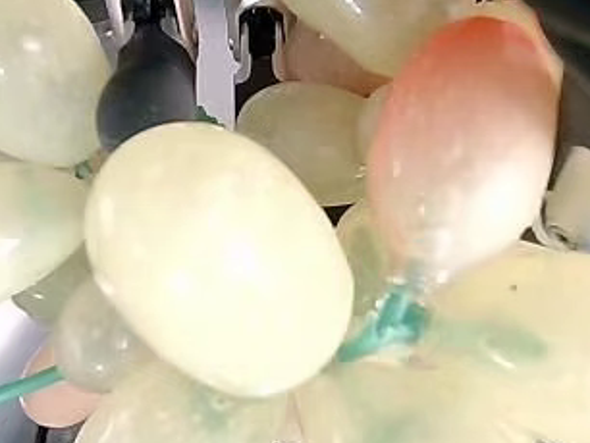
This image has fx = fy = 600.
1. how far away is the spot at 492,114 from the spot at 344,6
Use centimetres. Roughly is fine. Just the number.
3
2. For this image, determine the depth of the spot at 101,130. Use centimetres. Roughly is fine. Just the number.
11
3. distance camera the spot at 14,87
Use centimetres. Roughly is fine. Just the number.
11
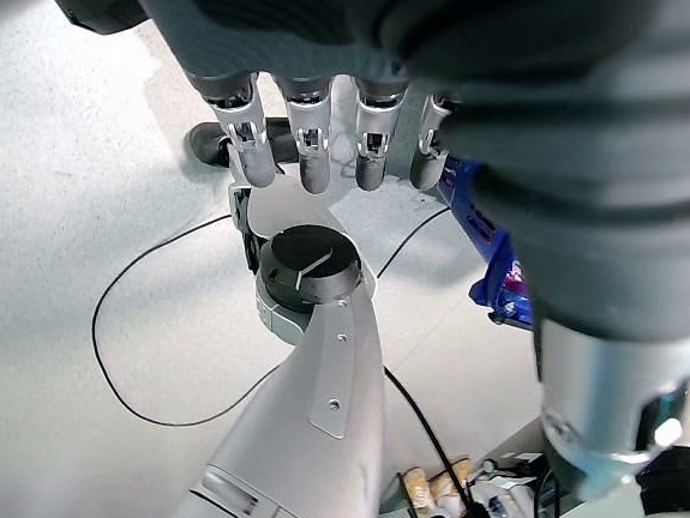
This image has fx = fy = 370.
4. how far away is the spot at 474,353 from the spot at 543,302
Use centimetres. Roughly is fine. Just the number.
122
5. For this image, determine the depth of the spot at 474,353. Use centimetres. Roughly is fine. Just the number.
120
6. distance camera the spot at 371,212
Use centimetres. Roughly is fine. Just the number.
77
